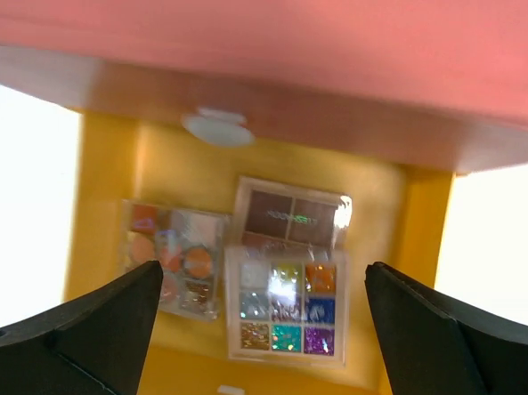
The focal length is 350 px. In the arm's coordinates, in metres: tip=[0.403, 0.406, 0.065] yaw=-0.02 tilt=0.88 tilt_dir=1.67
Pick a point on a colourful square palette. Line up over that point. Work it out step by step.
Colourful square palette: pixel (286, 302)
Spot straight below the gripper: (279, 254)
Offset right in the image ≈ 0.004 m
Offset up in the image ≈ -0.029 m
Image right, in the arm's axes = (cos(yaw), sin(yaw)) = (cos(-0.02), sin(-0.02)) = (1.000, -0.020)
Image up, in the arm's axes = (-sin(yaw), cos(yaw)) = (0.020, 1.000)
Move = offset right × image right + offset up × image up = 0.004 × (1.000, -0.020) + (-0.029) × (0.020, 1.000) = (0.003, -0.029) m
Goal = tip + move = (0.403, 0.406) + (0.003, -0.029) = (0.406, 0.377) m
Distance to move = √(0.003² + (-0.029)²) = 0.029 m
Already lined up (within 0.02 m)? 0.029 ≥ 0.02, so no
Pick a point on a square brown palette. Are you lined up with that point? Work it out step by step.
Square brown palette: pixel (278, 215)
Spot straight below the gripper: (279, 254)
Offset right in the image ≈ -0.001 m
Offset up in the image ≈ 0.024 m
Image right, in the arm's axes = (cos(yaw), sin(yaw)) = (cos(-0.02), sin(-0.02)) = (1.000, -0.020)
Image up, in the arm's axes = (-sin(yaw), cos(yaw)) = (0.020, 1.000)
Move = offset right × image right + offset up × image up = -0.001 × (1.000, -0.020) + 0.024 × (0.020, 1.000) = (-0.001, 0.024) m
Goal = tip + move = (0.403, 0.406) + (-0.001, 0.024) = (0.402, 0.430) m
Distance to move = √((-0.001)² + 0.024²) = 0.024 m
Lined up (within 0.02 m)? 0.024 ≥ 0.02, so no
